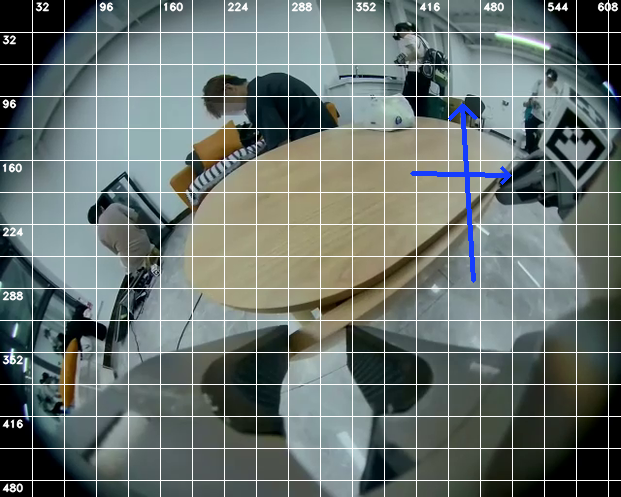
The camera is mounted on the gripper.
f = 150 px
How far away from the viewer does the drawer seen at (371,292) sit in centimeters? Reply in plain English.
The drawer seen at (371,292) lies at roughly 9.6 cm from the camera.

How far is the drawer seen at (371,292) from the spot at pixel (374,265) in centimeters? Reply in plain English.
The direct distance between the drawer seen at (371,292) and the spot at pixel (374,265) works out to 2.0 cm.

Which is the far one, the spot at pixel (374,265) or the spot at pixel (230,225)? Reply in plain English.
Between the spot at pixel (374,265) and the spot at pixel (230,225), the one lying at greater depth is the spot at pixel (230,225).

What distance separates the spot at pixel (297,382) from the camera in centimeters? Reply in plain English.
In this image, the depth of the spot at pixel (297,382) is roughly 37.8 cm.

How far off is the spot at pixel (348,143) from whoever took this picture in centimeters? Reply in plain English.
The spot at pixel (348,143) sits 26.1 cm from the camera.

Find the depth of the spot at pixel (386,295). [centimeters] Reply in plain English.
The z-distance from the camera to the spot at pixel (386,295) is 9.0 cm.

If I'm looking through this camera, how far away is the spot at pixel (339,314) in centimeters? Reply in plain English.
In camera coordinates, the spot at pixel (339,314) has a depth of 9.2 cm.

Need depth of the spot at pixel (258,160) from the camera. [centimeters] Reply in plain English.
The picture puts the spot at pixel (258,160) at a depth of 35.5 cm.

